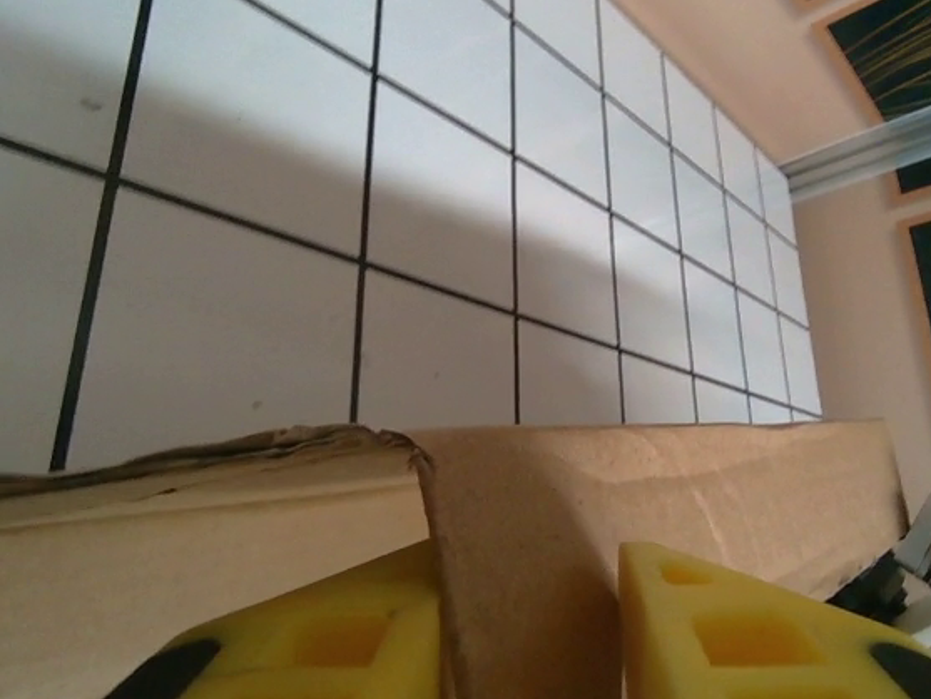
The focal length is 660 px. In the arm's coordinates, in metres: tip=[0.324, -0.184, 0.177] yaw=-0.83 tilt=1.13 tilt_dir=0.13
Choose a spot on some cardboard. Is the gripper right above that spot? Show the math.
Cardboard: pixel (121, 557)
Spot straight below the gripper: (541, 572)
Error right in the image ~ 0.000 m
Error up in the image ~ 0.006 m
Image right, in the arm's axes = (cos(yaw), sin(yaw)) = (cos(-0.83), sin(-0.83)) = (0.675, -0.738)
Image up, in the arm's axes = (-sin(yaw), cos(yaw)) = (0.738, 0.675)
Move = error right * image right + error up * image up = 0.000 * (0.675, -0.738) + 0.006 * (0.738, 0.675) = (0.004, 0.004) m
New position = tip + move = (0.324, -0.184) + (0.004, 0.004) = (0.328, -0.180) m
Length of the move = sqrt(0.004**2 + 0.004**2) = 0.006 m
Lined up (within 0.02 m)? 0.006 < 0.02, so yes
